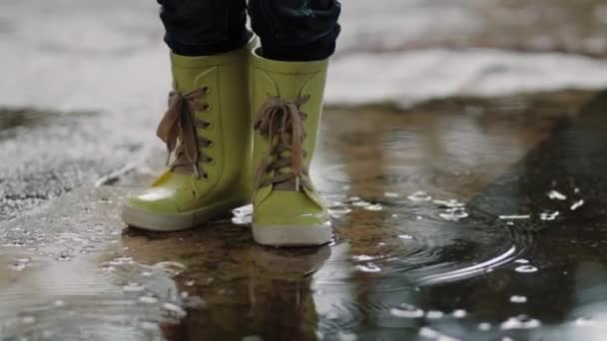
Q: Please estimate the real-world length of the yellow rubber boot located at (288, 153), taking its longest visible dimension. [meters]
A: Probably 0.21 m.
